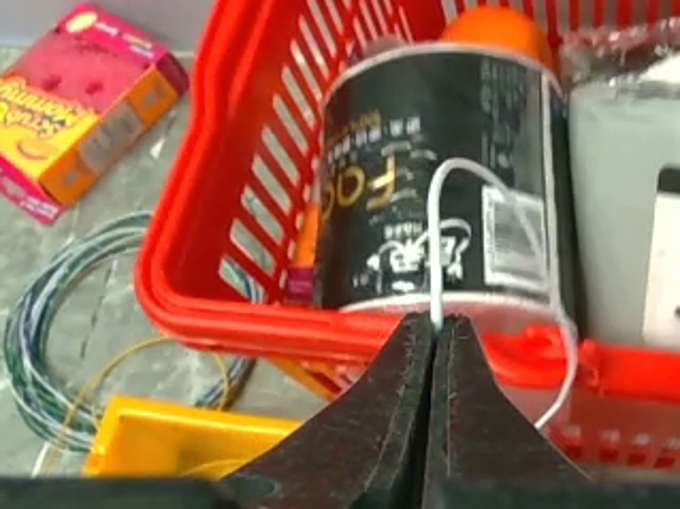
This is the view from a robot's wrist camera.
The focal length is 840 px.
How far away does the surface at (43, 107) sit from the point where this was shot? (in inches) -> 25.1
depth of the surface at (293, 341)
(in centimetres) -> 27.7
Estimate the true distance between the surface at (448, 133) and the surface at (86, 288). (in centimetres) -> 37.8
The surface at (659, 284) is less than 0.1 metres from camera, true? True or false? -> false
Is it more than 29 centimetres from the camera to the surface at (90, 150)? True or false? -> true
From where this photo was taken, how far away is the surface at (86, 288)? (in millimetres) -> 603
